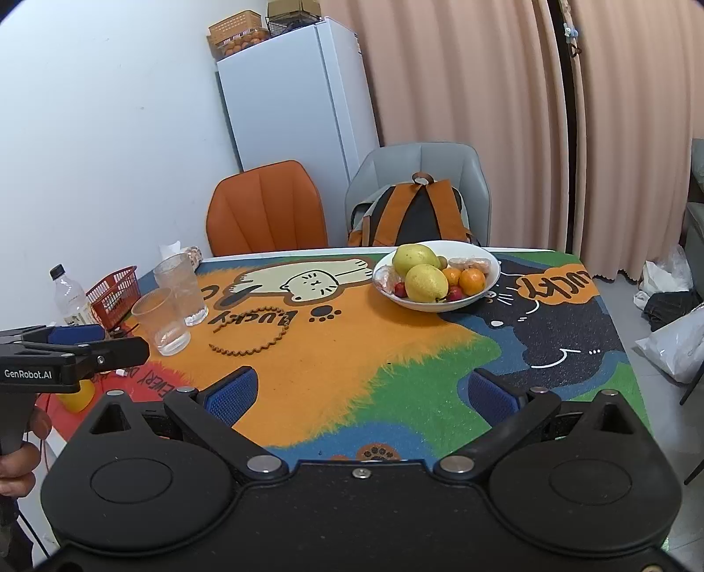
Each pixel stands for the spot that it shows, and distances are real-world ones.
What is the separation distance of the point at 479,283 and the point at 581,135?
53.92 inches

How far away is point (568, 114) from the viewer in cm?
119.6

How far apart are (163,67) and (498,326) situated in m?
1.354

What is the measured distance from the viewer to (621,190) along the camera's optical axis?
125.3 centimetres

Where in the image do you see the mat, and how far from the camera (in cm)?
(343,352), 44.5 cm

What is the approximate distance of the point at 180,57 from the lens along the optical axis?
910 mm

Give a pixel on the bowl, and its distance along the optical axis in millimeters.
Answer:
(492, 275), 475 millimeters

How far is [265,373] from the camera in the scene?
432 millimetres

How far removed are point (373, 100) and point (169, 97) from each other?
3.205 ft

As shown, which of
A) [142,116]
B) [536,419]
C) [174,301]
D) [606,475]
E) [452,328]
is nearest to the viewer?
[606,475]

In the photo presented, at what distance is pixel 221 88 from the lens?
3.810 feet

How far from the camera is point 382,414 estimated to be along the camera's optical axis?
34.4 cm

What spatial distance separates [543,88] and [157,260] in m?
1.769

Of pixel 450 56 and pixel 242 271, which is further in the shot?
pixel 450 56

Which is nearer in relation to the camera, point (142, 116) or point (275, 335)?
point (275, 335)

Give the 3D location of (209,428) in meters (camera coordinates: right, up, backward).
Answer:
(-0.036, -0.033, -0.066)

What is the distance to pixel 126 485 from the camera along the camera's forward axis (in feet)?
0.132

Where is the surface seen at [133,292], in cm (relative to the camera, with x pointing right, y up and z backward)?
(-60.6, -0.7, -72.1)

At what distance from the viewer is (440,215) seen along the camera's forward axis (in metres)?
0.862
